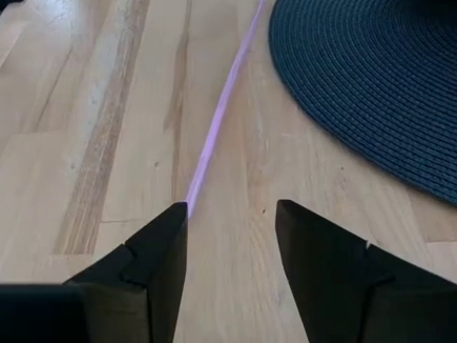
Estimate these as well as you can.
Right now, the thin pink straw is 14.1 cm from the gripper tips.
